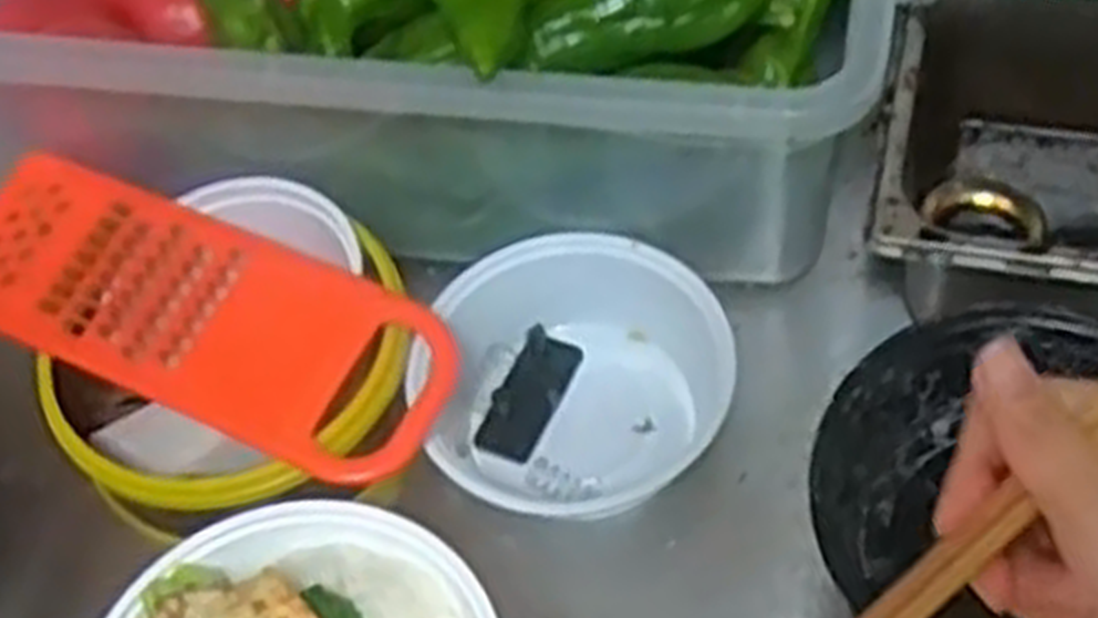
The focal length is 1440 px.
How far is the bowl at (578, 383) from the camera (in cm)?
66.5
